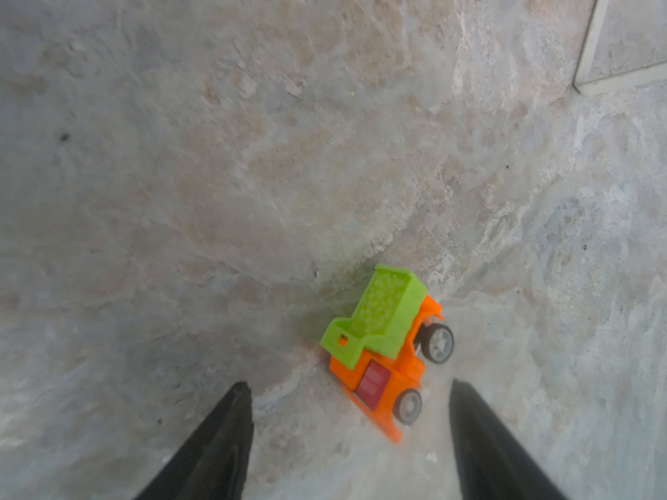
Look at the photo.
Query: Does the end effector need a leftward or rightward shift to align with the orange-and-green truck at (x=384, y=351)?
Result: right
